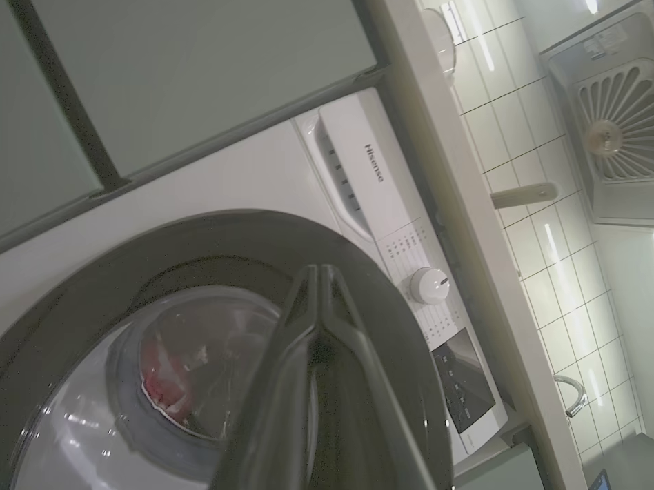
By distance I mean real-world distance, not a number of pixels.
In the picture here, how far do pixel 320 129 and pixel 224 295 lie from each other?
0.264 metres

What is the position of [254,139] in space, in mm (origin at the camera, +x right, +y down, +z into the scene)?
(-92, -135, 429)

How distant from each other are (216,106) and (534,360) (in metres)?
0.593

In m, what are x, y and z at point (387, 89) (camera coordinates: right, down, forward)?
(0.087, -0.225, 0.481)

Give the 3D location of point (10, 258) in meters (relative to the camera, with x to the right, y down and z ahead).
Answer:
(-0.405, 0.018, 0.421)

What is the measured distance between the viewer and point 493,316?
1.713 feet

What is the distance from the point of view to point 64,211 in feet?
1.400

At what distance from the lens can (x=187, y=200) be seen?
1.417 feet

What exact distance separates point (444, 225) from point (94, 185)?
48.5cm

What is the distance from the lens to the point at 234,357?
0.499 meters

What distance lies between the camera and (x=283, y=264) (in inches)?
17.15

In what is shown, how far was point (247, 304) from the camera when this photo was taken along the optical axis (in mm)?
491

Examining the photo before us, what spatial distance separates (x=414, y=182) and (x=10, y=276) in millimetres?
558

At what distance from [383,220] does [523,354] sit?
0.302 meters

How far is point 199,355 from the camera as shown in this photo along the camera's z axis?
501 mm

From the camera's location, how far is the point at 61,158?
1.361ft

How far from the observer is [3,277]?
0.424 meters

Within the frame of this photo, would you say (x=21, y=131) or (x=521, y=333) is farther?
(x=521, y=333)

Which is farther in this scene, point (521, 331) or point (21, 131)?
point (521, 331)

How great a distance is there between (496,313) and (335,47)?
1.460 ft
